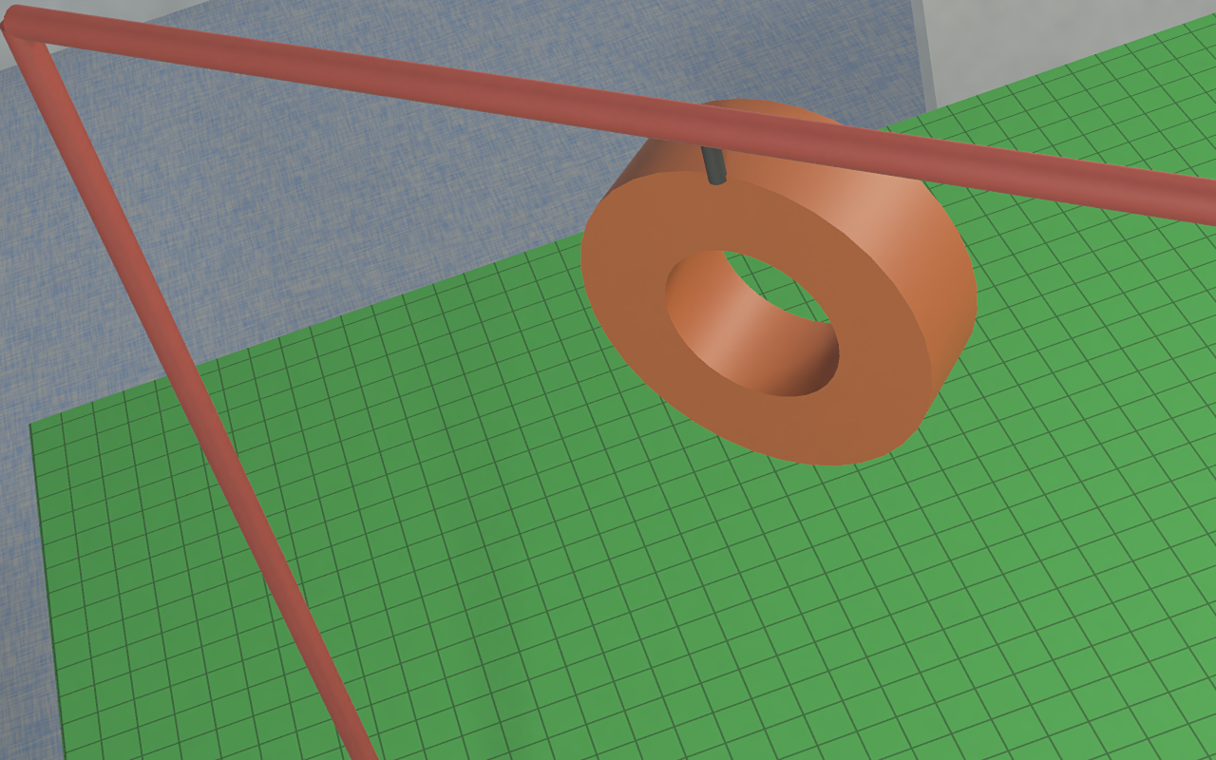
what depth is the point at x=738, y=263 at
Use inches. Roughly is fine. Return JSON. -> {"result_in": 39}
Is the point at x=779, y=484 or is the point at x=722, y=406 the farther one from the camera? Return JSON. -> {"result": "point at x=779, y=484"}
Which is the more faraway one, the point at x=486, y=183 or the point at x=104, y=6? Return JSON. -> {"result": "point at x=104, y=6"}
